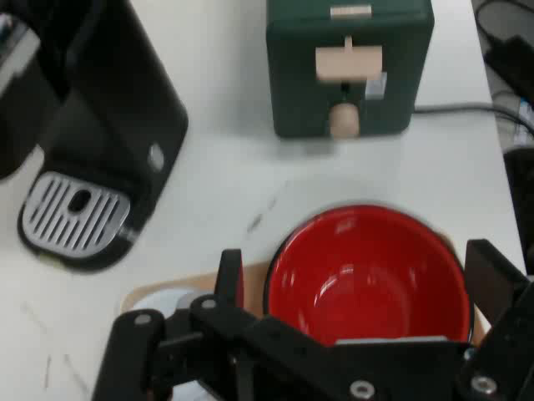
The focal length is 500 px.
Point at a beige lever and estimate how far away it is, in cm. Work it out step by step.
Location: (338, 64)
Edge pixels: (315, 60), (381, 57)
Span in the image = √((381 − 315)² + (60 − 57)²) = 66 px
Actual span ≈ 4.7 cm
Depth = focal length × actual span / span in the image = 500 × 4.7 / 66 = 35.6 cm
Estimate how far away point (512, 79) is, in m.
1.090
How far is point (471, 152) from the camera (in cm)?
48.9
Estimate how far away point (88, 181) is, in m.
0.482
